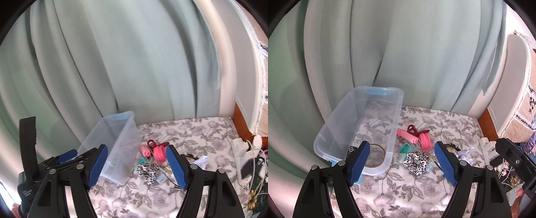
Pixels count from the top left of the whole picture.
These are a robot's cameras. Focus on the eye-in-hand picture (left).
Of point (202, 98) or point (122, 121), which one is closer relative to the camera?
point (202, 98)

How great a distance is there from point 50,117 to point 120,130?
38.4 cm

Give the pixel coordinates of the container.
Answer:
[117, 134]

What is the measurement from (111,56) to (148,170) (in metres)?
0.439

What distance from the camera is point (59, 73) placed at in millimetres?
325

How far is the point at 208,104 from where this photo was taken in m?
0.380

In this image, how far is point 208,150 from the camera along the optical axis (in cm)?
31.0

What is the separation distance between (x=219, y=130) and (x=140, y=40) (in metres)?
0.494

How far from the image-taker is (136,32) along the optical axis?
0.275 meters

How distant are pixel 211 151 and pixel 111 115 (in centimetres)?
49.1

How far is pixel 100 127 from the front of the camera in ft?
1.668

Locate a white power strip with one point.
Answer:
[243, 147]

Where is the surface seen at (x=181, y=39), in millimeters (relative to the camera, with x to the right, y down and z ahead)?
(152, -262, 241)

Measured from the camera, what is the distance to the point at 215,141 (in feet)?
1.042

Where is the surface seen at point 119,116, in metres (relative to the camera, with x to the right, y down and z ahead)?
(-0.079, -0.006, 0.496)

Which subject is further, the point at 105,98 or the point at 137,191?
the point at 105,98

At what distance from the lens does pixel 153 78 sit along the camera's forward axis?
390 mm

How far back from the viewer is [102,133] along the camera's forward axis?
51.4cm

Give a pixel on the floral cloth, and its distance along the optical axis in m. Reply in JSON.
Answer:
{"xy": [192, 130], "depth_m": 0.420}

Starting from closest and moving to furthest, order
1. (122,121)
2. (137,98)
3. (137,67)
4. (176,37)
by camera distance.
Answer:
(176,37)
(137,67)
(137,98)
(122,121)
